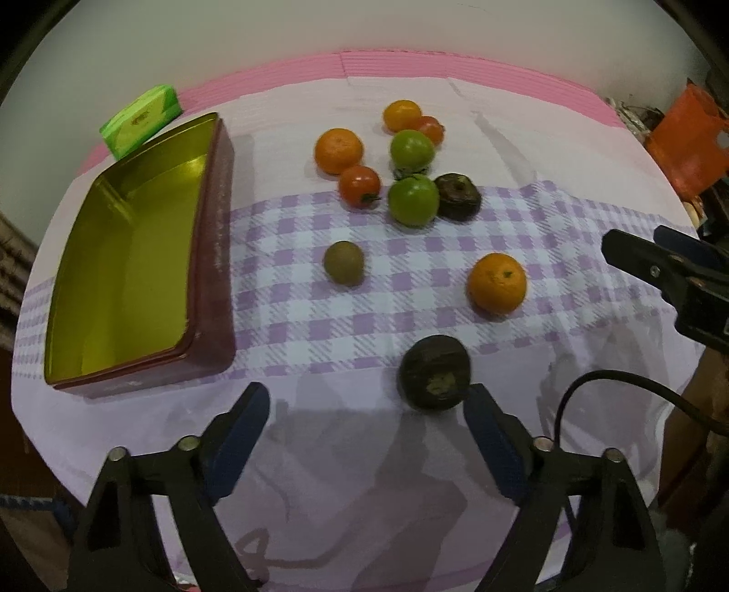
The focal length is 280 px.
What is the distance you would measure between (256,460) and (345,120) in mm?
306

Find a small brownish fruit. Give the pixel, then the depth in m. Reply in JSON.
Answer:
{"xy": [344, 263], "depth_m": 0.158}

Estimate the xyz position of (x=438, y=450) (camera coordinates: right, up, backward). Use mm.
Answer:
(40, -78, -137)

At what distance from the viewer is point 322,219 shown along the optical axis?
0.630 feet

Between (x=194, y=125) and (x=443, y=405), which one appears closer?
(x=443, y=405)

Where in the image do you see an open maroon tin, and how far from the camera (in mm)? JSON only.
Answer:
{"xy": [214, 273], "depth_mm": 149}

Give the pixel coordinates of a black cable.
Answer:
[638,383]

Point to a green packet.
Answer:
[141, 119]

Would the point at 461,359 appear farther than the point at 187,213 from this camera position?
No

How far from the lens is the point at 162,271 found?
0.18 metres

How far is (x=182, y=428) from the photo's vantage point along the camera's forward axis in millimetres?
138

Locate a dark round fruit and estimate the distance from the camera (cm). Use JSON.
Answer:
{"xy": [435, 371], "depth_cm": 12.8}

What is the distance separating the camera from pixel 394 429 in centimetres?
14.2

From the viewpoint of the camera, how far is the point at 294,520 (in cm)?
12.1

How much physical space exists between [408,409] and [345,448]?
41mm

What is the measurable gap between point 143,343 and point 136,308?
1.29 inches

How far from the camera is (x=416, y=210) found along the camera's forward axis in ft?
0.56

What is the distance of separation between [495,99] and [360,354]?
0.38 meters

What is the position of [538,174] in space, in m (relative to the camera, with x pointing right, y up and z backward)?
(0.160, 0.123, -0.201)

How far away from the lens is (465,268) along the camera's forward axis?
7.01 inches

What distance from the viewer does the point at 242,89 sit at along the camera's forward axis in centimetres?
29.9

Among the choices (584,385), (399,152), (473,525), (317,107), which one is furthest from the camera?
(317,107)
